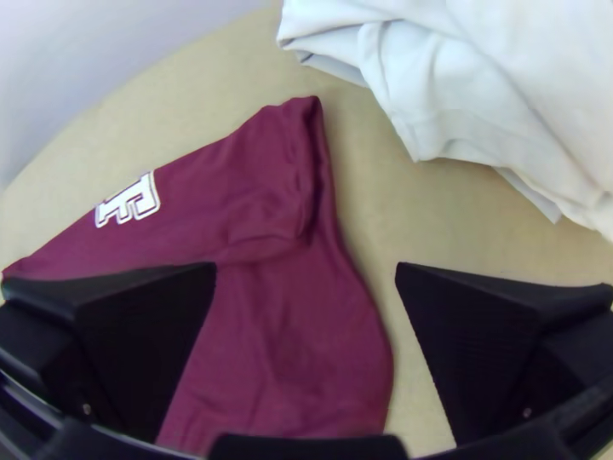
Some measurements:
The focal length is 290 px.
[request] Seen from the camera, which is farther off, the point at <122, 31> or the point at <392, 213>? Answer in a sentence.
[reply] The more distant is the point at <122, 31>.
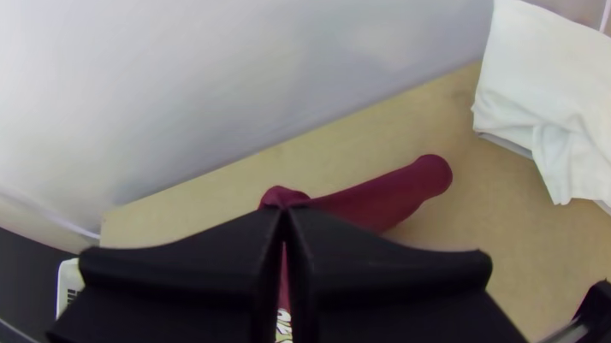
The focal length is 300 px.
[request] Seen from the camera, which is farther off, the point at <281, 93> or the point at <364, 169>? Answer in a sentence.
[reply] The more distant is the point at <281, 93>.
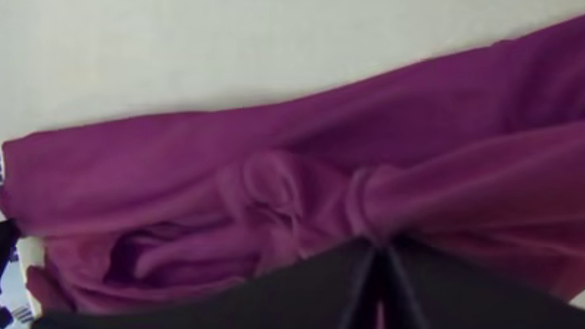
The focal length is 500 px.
[request] Seen from the camera, which is farther off, the point at <316, 225> or the point at <212, 170>? Answer in a sentence.
[reply] The more distant is the point at <212, 170>.
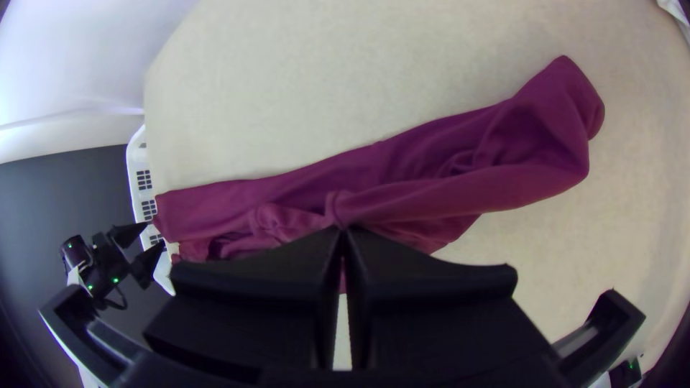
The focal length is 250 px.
[request] Seen from the camera, which is farther off, the point at <207, 98> or the point at <490, 126>? Answer in a sentence.
[reply] The more distant is the point at <207, 98>.
